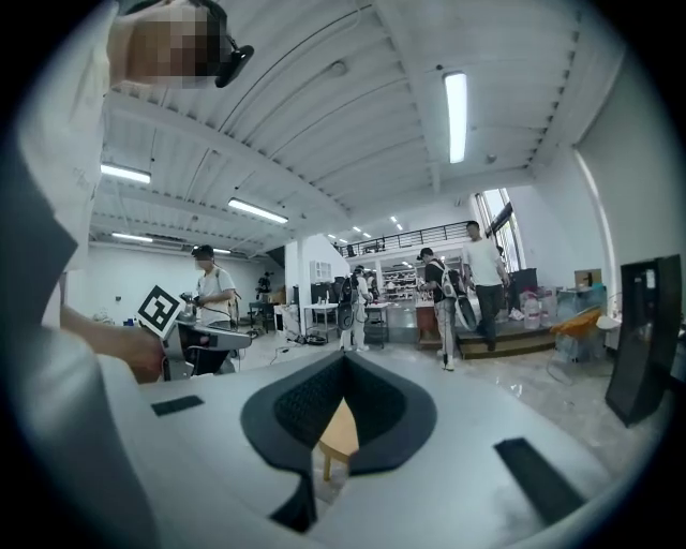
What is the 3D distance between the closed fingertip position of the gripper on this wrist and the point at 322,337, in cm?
361.4

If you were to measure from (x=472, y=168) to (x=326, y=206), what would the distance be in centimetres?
269.6

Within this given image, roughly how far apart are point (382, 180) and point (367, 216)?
0.901 m

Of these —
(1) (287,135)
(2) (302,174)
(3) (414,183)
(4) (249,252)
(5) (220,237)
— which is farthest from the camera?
(4) (249,252)

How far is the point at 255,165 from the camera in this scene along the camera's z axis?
1.688 meters

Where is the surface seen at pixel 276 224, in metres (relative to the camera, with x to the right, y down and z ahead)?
(-1.737, -1.079, 3.889)

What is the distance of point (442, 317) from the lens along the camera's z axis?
1.836 m

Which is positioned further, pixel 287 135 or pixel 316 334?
pixel 316 334

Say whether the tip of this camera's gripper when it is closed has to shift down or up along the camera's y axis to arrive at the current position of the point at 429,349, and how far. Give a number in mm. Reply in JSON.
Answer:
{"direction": "down", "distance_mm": 1318}

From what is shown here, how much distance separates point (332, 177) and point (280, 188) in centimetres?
91.8

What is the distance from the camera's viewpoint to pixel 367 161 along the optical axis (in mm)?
2057

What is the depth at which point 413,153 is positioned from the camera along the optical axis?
188.2 cm

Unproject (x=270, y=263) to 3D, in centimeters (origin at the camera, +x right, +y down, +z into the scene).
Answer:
(-277.1, -12.7, 580.2)

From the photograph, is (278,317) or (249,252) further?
(249,252)

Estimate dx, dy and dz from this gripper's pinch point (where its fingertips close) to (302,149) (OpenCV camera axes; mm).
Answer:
(-513, -1545, 1648)

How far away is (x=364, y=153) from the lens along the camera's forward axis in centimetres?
191.5

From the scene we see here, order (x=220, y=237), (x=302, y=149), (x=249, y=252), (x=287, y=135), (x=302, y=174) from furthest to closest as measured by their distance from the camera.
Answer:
1. (x=249, y=252)
2. (x=220, y=237)
3. (x=302, y=174)
4. (x=302, y=149)
5. (x=287, y=135)

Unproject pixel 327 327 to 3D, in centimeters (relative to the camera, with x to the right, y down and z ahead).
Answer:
(-35.7, 135.1, 341.8)

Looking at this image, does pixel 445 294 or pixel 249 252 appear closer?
pixel 445 294

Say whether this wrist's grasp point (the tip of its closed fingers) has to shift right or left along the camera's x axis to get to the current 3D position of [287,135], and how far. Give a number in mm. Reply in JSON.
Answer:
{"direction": "left", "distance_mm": 637}

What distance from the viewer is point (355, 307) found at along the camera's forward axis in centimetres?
262.0

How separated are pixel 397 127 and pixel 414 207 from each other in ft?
5.320

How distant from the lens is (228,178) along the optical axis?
6.527 feet

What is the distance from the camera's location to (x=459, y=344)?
6.642 feet

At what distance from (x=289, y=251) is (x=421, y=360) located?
4.320 metres

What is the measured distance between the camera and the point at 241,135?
1.344 meters

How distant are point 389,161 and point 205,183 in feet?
9.531
